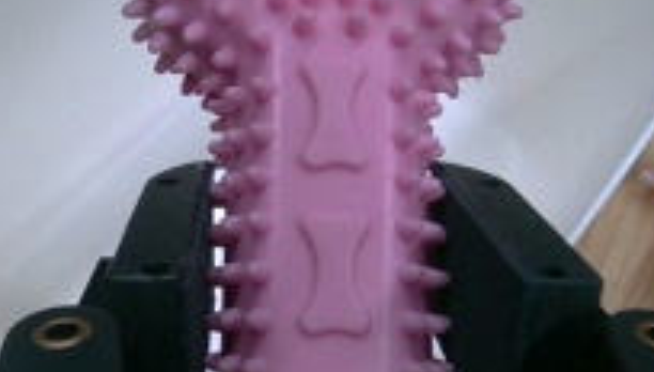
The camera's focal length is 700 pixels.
range the pink spiky rubber bone located at (328, 277) to the spot at (395, 43) = 3 centimeters
true distance the spot at (206, 49) to the spot at (354, 341) = 4 centimeters
distance from the spot at (72, 229) to the spot at (72, 152) = 4 centimeters
greater camera distance (the pink spiky rubber bone located at (328, 277), the spot at (72, 229)) = the spot at (72, 229)
the spot at (354, 341) distance from viewpoint = 7 centimeters
line length the spot at (495, 341) to the spot at (357, 117) = 3 centimeters
excess range of the spot at (72, 152) relative to the spot at (357, 117) = 22 centimeters
